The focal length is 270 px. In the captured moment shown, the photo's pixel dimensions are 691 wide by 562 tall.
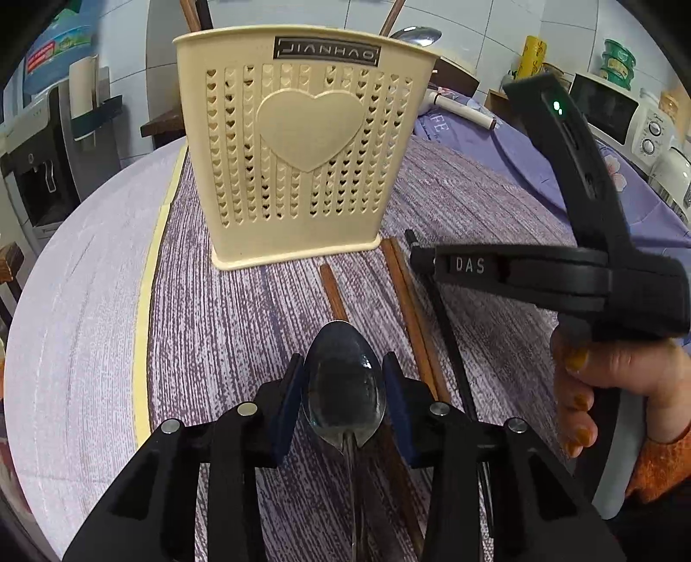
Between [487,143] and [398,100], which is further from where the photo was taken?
[487,143]

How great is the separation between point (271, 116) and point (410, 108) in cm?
7.8

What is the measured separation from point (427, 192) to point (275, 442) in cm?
30.8

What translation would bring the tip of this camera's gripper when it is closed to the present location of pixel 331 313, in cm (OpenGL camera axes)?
(-0.9, 2.1, -3.4)

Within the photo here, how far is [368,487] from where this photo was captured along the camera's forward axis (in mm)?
100

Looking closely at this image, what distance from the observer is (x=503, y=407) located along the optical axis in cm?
13.3

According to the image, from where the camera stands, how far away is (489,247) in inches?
3.35

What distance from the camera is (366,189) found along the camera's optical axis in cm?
16.7

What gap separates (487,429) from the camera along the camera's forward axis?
0.07 metres

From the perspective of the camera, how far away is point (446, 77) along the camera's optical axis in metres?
0.63

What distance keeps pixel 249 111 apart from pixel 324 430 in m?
0.15

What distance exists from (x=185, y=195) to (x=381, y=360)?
252mm

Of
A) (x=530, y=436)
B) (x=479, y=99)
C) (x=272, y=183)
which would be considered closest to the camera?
(x=530, y=436)

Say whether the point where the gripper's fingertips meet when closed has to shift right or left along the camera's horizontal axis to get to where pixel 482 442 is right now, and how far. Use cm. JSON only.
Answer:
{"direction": "right", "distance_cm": 4.1}

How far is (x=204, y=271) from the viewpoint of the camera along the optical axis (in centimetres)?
17.2

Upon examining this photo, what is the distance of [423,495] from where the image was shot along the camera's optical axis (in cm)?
9.8

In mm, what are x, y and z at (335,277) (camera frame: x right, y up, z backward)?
(-7, 10, -185)

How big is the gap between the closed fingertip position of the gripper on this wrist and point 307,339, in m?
0.03

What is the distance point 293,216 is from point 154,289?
113 mm

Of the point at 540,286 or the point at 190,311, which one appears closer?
the point at 540,286

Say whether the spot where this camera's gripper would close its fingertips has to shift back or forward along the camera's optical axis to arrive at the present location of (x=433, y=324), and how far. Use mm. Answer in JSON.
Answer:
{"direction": "forward", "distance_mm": 37}

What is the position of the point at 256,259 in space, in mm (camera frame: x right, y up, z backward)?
(-62, 23, -179)

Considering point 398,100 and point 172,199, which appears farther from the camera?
point 172,199

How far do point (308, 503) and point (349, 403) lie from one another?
57 mm

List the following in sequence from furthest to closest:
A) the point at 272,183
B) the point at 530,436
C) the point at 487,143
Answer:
the point at 487,143
the point at 272,183
the point at 530,436

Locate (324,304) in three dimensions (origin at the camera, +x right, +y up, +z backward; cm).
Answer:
(-1.3, -0.9, -16.8)

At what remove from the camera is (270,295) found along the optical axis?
16.6 cm
